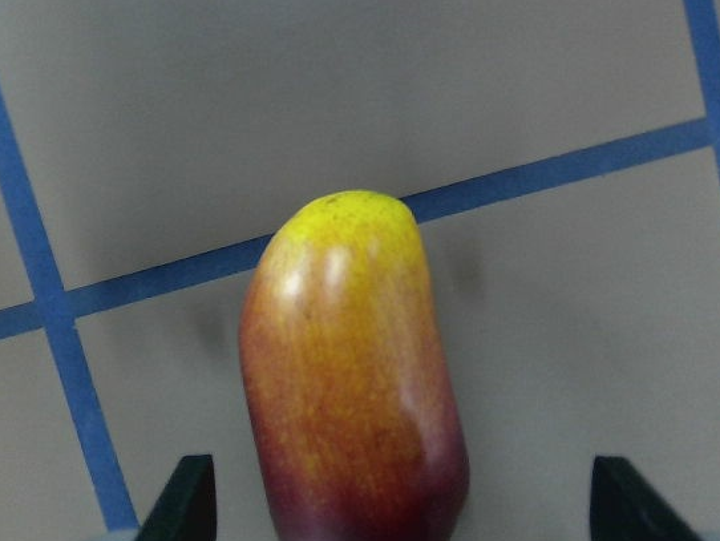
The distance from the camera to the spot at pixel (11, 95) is 19 cm.
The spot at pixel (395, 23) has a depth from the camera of 20 cm.
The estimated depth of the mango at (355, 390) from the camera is 16 cm.
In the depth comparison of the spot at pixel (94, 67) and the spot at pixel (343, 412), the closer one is the spot at pixel (343, 412).
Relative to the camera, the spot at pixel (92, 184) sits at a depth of 20 cm.
